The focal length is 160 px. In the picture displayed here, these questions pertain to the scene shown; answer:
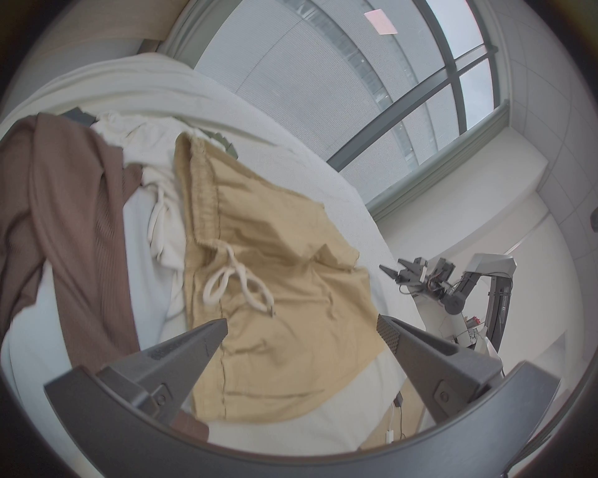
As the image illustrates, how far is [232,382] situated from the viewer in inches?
4.87

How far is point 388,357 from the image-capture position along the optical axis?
352mm

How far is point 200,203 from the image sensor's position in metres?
0.152

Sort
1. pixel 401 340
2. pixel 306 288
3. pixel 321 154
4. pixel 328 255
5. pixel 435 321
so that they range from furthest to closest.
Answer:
1. pixel 435 321
2. pixel 321 154
3. pixel 328 255
4. pixel 306 288
5. pixel 401 340

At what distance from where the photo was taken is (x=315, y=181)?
675 mm

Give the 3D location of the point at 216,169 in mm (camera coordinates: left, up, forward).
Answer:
(98, 84, 172)

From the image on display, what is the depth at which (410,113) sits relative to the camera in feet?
3.293

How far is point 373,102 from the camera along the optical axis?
3.343 ft

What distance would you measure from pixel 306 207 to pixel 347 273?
212mm

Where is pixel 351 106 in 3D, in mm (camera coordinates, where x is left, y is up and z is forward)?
(-429, 1079, 1041)

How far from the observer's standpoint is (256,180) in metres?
0.322

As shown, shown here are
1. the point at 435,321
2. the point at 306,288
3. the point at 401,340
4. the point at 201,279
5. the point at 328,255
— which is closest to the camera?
the point at 401,340

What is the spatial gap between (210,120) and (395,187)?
1.876m

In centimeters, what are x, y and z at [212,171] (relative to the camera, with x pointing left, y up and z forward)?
(10.2, 8.0, 16.9)

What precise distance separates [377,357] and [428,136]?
1.996 meters

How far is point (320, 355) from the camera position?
0.223 metres

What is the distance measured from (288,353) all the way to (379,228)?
2218 millimetres

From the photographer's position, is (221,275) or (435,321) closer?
(221,275)

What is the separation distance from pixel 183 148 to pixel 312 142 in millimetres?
1352

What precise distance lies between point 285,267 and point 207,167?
0.188 metres

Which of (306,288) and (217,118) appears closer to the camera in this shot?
(306,288)

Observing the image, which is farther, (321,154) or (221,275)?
(321,154)

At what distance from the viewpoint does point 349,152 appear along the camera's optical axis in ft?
4.346
